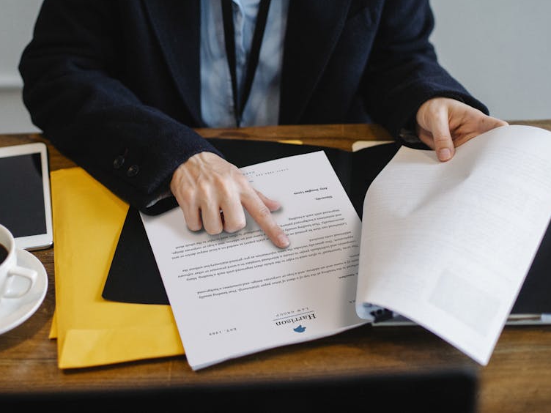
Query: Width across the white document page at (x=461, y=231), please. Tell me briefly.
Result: The white document page at (x=461, y=231): about 7.0 inches.
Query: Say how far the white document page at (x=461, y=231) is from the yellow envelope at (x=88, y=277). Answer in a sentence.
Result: They're about 15.4 inches apart.
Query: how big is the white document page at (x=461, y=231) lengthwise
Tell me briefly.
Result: About 10.1 inches.
